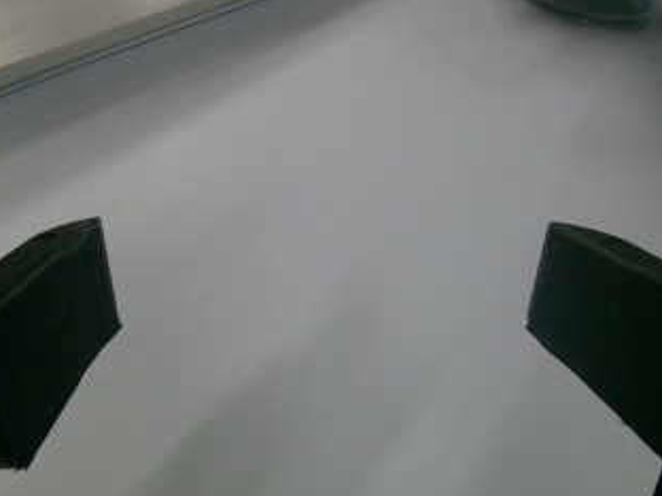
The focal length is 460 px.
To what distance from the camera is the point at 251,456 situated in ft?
0.449

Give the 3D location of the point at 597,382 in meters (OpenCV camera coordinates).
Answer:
(0.046, 0.023, 0.083)

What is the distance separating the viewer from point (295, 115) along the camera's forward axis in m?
0.244

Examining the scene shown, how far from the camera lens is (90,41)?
0.774 feet

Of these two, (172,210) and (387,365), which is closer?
(387,365)

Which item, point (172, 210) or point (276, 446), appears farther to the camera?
point (172, 210)

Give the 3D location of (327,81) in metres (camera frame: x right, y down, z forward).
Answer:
(-0.003, -0.096, 0.268)

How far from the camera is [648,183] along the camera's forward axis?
255 mm

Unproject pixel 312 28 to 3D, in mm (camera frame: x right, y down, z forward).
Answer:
(-13, -145, 303)

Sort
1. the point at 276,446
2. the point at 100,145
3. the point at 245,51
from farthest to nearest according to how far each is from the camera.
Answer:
the point at 245,51 → the point at 100,145 → the point at 276,446

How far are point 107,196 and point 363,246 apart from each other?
112mm

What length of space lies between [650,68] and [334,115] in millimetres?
237

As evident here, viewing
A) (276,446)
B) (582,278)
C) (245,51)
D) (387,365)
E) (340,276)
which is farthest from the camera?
(245,51)

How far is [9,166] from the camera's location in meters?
0.191

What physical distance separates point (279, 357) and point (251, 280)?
33mm

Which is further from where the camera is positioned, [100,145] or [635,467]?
[100,145]

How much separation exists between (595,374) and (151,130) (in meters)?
0.207

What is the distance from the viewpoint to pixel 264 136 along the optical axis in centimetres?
23.0

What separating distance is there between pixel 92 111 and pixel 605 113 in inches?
11.53

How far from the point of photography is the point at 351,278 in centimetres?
18.5

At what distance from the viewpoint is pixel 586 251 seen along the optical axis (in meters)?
0.084

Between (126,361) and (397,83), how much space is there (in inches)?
8.49

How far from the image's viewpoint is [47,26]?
0.236 metres
